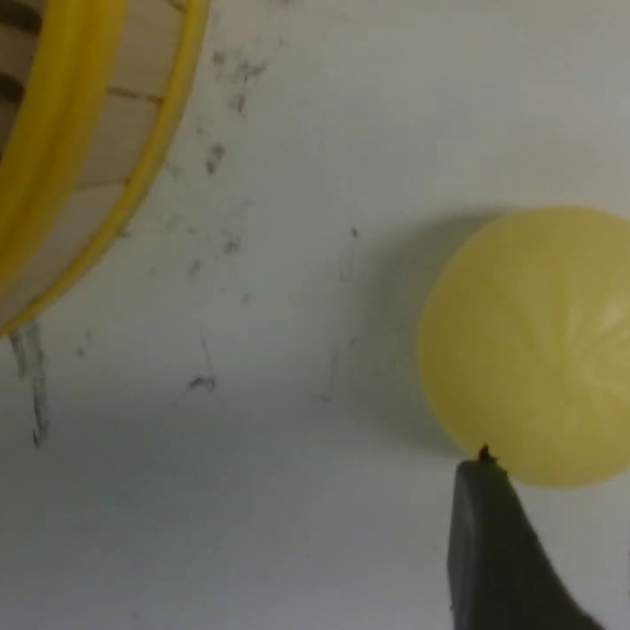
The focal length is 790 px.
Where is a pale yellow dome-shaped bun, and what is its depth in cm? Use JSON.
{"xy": [562, 325], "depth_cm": 14.7}
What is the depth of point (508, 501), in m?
0.099
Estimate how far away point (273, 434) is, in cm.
20.0
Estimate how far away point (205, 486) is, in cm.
20.5
